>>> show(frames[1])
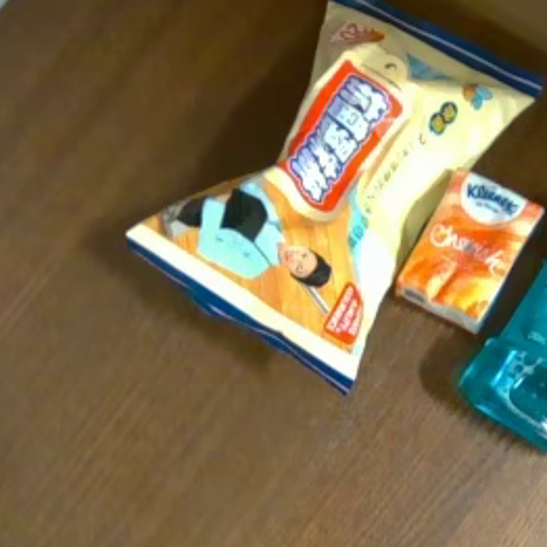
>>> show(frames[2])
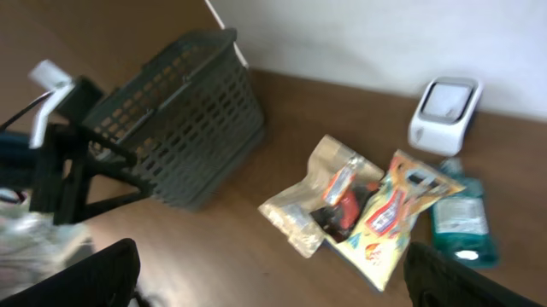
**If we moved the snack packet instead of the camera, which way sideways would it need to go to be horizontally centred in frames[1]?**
Left

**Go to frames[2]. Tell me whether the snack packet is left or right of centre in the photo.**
Right

